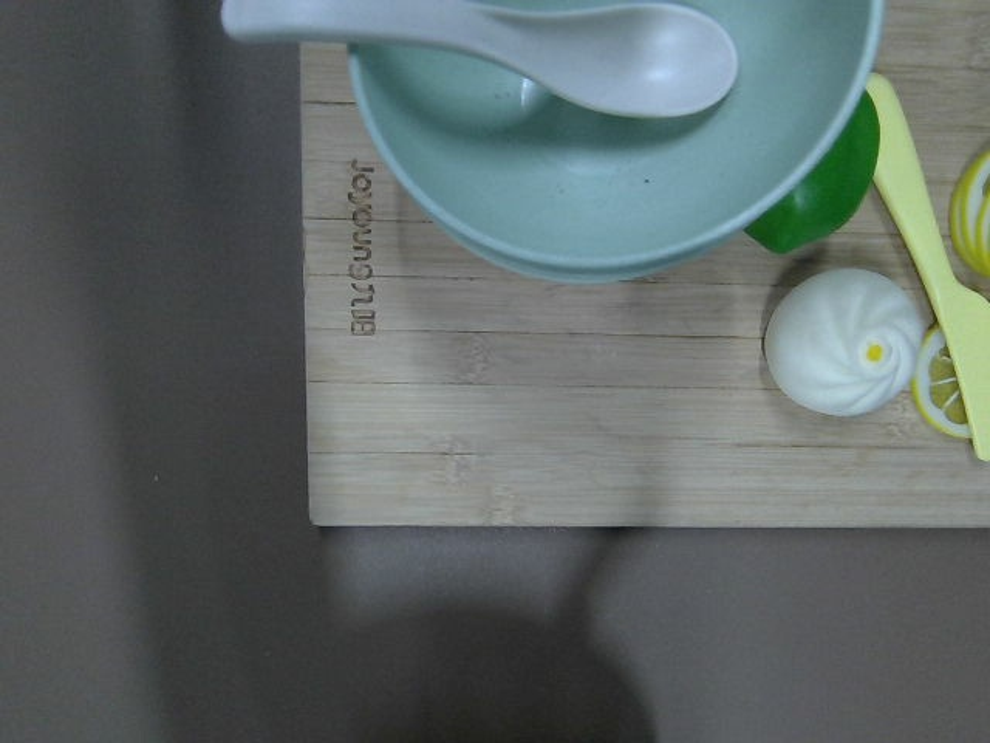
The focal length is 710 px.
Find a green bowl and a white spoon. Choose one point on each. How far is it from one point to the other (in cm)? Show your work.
Green bowl: at (562, 192), depth ≈ 23.3 cm
White spoon: at (644, 58), depth ≈ 22.2 cm
Gap in the image plane ≈ 4.6 cm
Depth gap = 23.3 − 22.2 = 1.1 cm
Distance = √(gap in the image plane² + depth gap²) = √(4.6² + 1.1²) = 4.7 cm
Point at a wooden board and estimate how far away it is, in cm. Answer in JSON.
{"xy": [503, 398], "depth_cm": 30.5}
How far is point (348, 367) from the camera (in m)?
0.300
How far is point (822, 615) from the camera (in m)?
0.338
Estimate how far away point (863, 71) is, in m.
0.172
